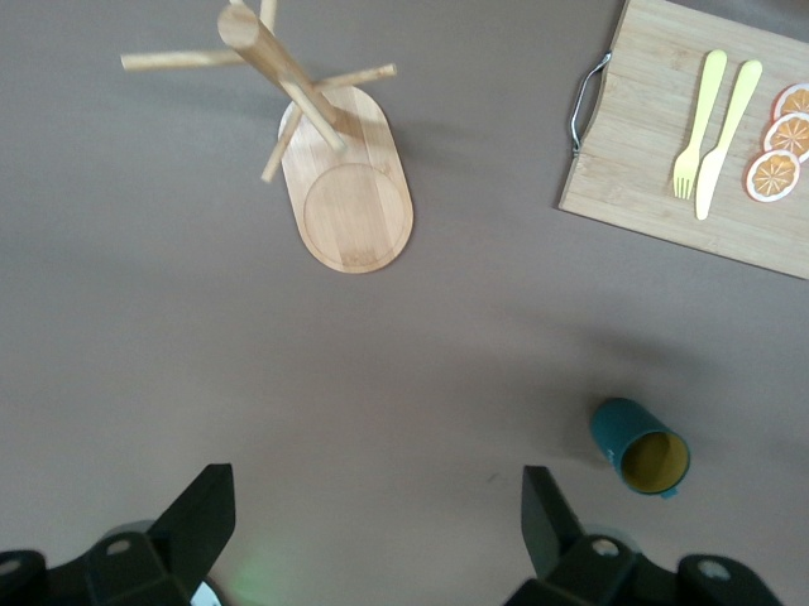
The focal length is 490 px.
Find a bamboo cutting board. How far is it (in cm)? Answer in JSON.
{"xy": [632, 166], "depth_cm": 55.8}
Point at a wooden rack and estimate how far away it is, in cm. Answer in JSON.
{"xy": [348, 190], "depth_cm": 57.2}
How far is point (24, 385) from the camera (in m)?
0.637
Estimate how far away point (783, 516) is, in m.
0.666
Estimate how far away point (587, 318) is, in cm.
61.2
